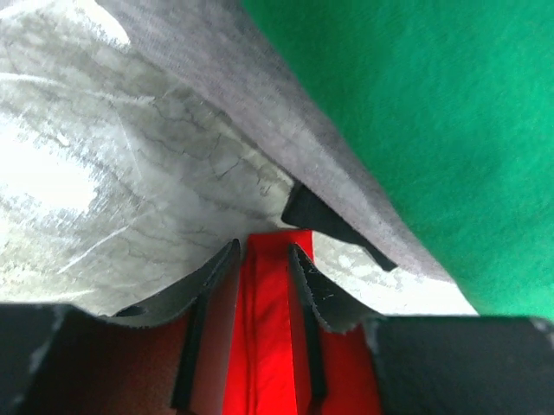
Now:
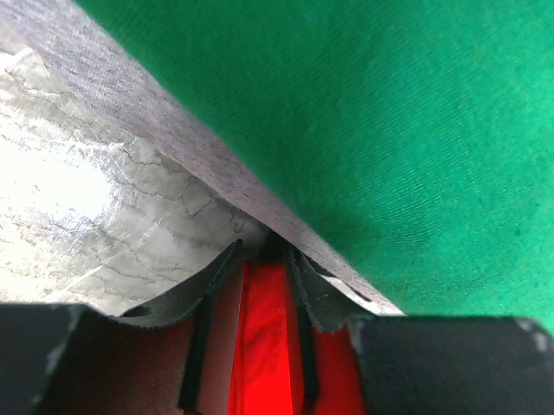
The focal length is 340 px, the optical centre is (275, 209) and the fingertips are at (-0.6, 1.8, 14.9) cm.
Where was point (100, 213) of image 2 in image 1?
[127, 171]
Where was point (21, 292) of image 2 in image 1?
[46, 251]
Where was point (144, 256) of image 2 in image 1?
[170, 217]
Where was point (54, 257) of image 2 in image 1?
[80, 215]
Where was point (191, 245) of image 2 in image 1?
[217, 207]
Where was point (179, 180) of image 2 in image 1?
[208, 139]
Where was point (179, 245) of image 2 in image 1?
[205, 207]
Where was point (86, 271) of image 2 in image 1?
[111, 231]
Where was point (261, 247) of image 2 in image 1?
[285, 211]
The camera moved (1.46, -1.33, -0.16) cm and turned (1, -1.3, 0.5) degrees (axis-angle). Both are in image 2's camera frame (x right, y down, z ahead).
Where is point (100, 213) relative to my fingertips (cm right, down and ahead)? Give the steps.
Match in image 1: (127, 171)
Lens distortion: small
Without the rotation = (127, 171) rotated by (-1, 1.3, -0.5) degrees = (136, 179)
Parallax in x = 136 - 100 = 36 px
Pixels from centre = 136 - 275 = -139 px
Depth = (focal length * move right - pixels from centre * move ahead) / parallax = (340 * 1.46 - (-139) * (-0.16)) / 36 = (496.4 - 22.24) / 36 = 474.16 / 36 = 13.2 cm
Right of the camera = (x - centre x) * depth / focal length = (100 - 275) * 13.2 / 340 = -6.8 cm
Down from the camera = (y - centre y) * depth / focal length = (213 - 209) * 13.2 / 340 = 0.2 cm
From the fingertips = (right, down, depth) - fingertips = (-6.8, 0.2, 13.2) - (-0.6, 1.8, 14.9) = (-6.2, -1.6, -1.7) cm
Between the fingers? no
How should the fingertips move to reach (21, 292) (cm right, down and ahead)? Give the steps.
Match in image 1: (46, 251)
Lens distortion: small
Without the rotation = (46, 251) rotated by (-1, 1.3, -0.5) degrees = (57, 258)
Parallax in x = 57 - 21 = 36 px
Pixels from centre = 57 - 275 = -218 px
Depth = (focal length * move right - pixels from centre * move ahead) / parallax = (340 * 1.46 - (-218) * (-0.16)) / 36 = (496.4 - 34.88) / 36 = 461.52 / 36 = 12.8 cm
Right of the camera: about -9.7 cm
Down from the camera: about 3.2 cm
From the fingertips = (right, down, depth) - fingertips = (-9.7, 3.2, 12.8) - (-0.6, 1.8, 14.9) = (-9.1, 1.4, -2.1) cm
Between the fingers? no
